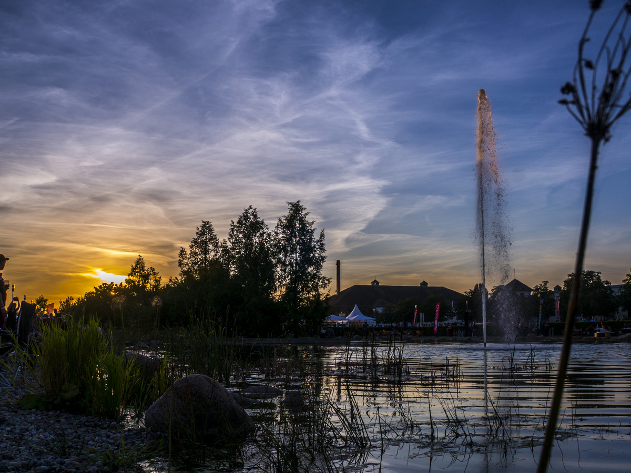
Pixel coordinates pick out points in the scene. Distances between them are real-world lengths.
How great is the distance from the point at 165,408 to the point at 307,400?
6.48 ft

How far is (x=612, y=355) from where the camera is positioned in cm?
2049

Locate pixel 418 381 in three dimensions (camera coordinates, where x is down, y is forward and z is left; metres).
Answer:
(3.03, 11.91, -2.15)

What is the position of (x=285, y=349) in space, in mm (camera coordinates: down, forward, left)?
(1991, 10085, 533)

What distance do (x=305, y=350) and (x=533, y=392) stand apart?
1378cm

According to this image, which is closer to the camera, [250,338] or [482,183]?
[482,183]

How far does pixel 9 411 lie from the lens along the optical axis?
658 centimetres

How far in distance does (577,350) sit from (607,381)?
13.3m

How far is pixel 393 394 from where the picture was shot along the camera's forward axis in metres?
9.82

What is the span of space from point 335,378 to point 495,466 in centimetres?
741

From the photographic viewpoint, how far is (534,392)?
32.8 feet

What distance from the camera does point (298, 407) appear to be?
6.22 m

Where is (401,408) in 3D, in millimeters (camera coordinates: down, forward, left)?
(2518, 8377, -1265)

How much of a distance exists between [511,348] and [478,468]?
19.3m

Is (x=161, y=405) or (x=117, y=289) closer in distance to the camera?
(x=161, y=405)

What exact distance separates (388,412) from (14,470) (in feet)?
16.5

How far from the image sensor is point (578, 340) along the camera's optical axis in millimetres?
34674

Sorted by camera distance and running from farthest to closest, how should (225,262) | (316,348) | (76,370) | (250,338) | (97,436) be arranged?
(225,262)
(250,338)
(316,348)
(76,370)
(97,436)

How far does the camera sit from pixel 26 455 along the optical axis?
478 centimetres

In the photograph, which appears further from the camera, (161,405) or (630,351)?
(630,351)

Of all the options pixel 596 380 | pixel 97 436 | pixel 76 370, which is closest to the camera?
pixel 97 436

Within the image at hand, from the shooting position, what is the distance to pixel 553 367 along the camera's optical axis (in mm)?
15773

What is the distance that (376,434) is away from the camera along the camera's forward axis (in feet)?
21.5
